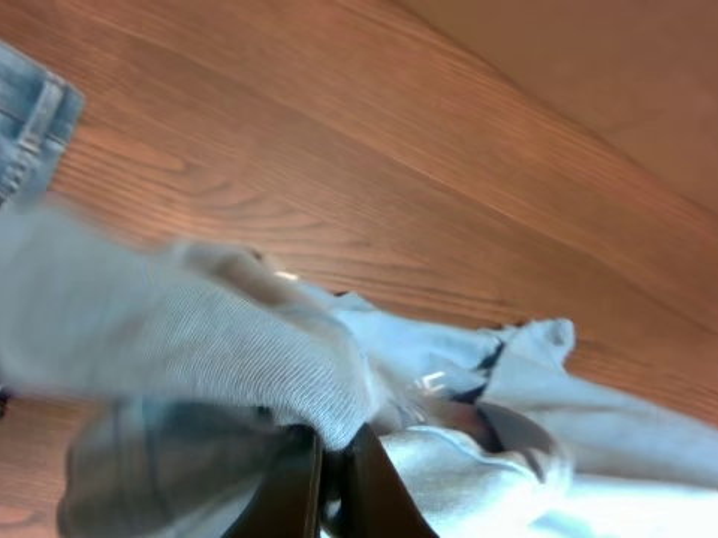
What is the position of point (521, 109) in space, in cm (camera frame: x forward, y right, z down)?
(58.3, 19.1, -18.8)

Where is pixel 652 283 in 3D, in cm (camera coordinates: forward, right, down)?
(66.9, 39.4, 1.9)

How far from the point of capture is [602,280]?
2.042 feet

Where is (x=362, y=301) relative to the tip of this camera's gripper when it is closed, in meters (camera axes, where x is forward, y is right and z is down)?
(0.368, 0.008, -0.003)

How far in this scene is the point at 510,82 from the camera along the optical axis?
1.897 ft

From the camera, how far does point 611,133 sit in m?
0.629

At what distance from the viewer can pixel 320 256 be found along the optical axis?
0.448 metres

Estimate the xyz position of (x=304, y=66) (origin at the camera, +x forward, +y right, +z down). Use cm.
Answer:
(45.7, -5.2, -19.2)

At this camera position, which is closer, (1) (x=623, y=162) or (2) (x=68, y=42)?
(2) (x=68, y=42)

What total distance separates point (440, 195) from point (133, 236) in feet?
0.997

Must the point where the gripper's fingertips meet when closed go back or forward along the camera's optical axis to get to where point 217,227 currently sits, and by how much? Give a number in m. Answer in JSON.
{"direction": "forward", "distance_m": 0.311}

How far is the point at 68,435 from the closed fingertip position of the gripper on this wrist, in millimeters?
335

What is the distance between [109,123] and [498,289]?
41.3 cm

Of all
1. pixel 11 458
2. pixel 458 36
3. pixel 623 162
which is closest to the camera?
pixel 11 458

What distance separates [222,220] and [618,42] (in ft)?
1.377

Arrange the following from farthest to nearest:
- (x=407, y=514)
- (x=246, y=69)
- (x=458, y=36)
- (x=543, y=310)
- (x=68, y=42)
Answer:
(x=543, y=310) → (x=458, y=36) → (x=246, y=69) → (x=68, y=42) → (x=407, y=514)

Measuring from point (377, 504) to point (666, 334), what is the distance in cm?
74.0

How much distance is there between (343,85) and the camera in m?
0.474

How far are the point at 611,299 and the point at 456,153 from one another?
0.936 ft

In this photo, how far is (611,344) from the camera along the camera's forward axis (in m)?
0.621

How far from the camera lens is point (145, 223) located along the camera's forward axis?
1.245 ft

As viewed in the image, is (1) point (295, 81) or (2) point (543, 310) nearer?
(1) point (295, 81)

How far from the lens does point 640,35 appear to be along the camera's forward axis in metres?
0.470

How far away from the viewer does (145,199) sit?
15.01 inches

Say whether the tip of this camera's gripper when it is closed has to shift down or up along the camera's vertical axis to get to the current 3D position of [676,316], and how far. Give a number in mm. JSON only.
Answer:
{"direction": "down", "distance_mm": 31}

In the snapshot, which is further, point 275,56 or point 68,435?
point 275,56

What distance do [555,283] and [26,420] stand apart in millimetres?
541
